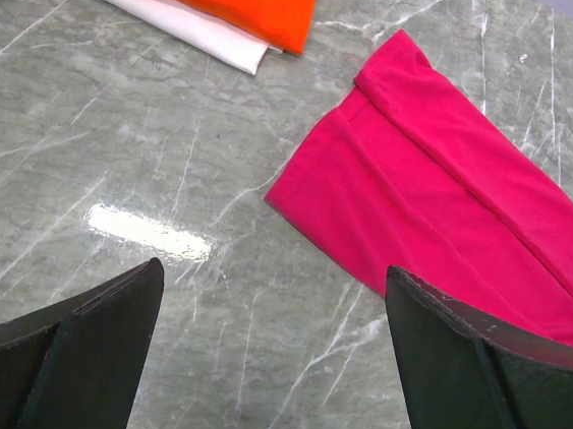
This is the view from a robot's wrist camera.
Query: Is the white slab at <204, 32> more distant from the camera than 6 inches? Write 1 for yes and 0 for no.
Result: 1
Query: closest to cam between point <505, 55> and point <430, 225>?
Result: Point <430, 225>
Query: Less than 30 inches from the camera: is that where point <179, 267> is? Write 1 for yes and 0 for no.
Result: 1
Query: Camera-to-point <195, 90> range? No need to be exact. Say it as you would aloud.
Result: Fourteen inches
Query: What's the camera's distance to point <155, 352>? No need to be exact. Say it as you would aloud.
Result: Twelve inches
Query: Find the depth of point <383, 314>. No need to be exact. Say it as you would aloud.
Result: Fourteen inches
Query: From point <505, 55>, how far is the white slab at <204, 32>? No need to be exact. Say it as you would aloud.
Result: Fourteen inches
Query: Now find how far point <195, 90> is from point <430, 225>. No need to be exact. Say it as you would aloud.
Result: Ten inches
